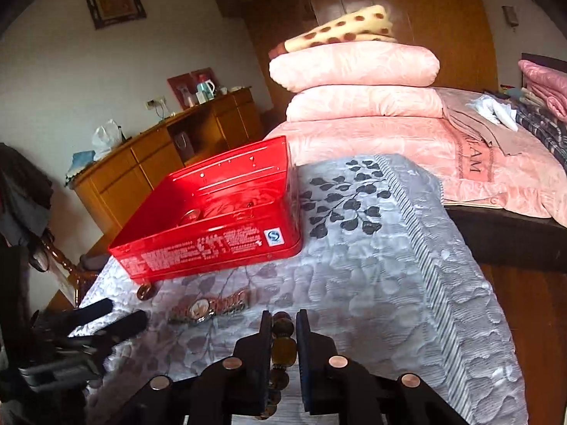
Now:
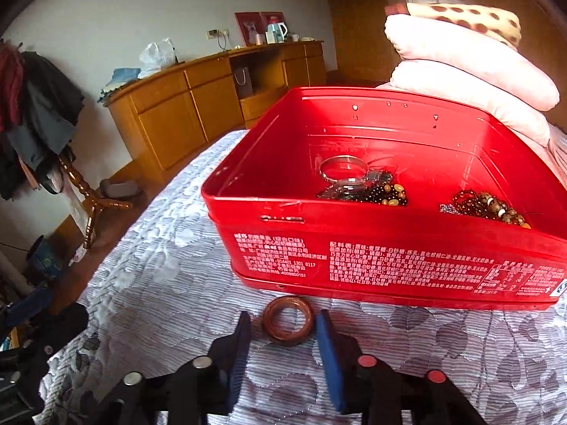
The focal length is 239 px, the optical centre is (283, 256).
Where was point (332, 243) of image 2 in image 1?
[141, 255]
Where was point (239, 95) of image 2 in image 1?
[183, 158]
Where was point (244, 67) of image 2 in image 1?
[182, 132]
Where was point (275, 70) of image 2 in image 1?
[211, 126]
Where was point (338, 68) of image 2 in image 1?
[273, 106]
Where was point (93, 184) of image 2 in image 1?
[74, 260]
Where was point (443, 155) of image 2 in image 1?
[265, 182]
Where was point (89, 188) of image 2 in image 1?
[71, 264]
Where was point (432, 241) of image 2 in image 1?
[162, 244]
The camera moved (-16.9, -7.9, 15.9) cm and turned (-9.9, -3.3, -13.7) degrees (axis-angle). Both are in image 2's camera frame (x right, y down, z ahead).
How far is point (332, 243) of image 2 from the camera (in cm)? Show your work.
Match in image 1: (141, 255)
Lens distortion: too large to triangulate
Depth ≈ 9.8 cm
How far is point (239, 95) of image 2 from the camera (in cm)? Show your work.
Match in image 1: (183, 158)
Lens distortion: too large to triangulate
Depth ≈ 150.2 cm
